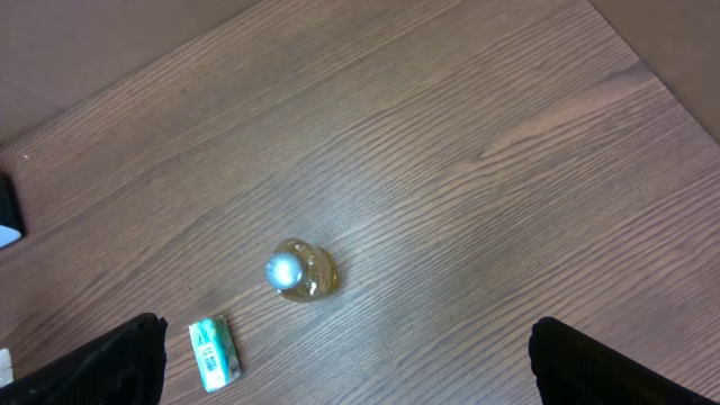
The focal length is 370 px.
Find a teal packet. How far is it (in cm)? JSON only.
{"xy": [210, 339], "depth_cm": 40.4}
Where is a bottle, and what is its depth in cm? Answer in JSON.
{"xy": [300, 273], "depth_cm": 36.8}
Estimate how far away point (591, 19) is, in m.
0.501
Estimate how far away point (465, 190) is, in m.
0.464
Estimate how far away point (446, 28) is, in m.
0.515
